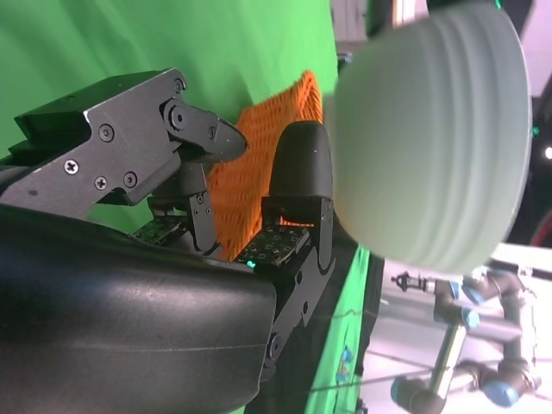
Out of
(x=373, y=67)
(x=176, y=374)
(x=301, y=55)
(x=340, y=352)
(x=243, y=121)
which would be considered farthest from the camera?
(x=340, y=352)

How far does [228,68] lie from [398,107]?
0.23 metres

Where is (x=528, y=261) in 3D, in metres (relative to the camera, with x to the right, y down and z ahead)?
(1.258, 0.282, 1.683)

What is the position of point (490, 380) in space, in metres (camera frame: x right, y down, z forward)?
(0.845, 0.703, 1.334)

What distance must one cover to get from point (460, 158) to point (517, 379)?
5.095ft

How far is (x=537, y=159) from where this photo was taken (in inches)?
176.85

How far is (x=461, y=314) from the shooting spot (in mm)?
1283

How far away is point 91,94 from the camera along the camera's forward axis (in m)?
0.08

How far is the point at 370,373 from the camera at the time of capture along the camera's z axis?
64.83 inches

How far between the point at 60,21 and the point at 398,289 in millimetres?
1489

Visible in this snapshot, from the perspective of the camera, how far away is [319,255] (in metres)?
0.13

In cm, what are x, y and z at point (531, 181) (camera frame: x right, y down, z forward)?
(344.3, -33.8, 454.4)

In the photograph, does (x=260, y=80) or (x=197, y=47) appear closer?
(x=197, y=47)

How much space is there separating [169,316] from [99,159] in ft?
0.14

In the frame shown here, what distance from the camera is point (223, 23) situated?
1.149 ft

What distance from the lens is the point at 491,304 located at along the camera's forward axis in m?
1.50

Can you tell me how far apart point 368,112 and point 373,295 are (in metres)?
1.11

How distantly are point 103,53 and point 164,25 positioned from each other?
2.85 inches

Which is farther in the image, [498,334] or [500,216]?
[498,334]

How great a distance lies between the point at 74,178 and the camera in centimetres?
7.1

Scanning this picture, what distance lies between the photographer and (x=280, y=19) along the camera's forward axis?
19.03 inches

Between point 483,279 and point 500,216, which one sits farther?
point 483,279

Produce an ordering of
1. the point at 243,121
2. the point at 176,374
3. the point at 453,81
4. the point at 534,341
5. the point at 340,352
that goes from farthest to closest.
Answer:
the point at 534,341 → the point at 340,352 → the point at 243,121 → the point at 453,81 → the point at 176,374
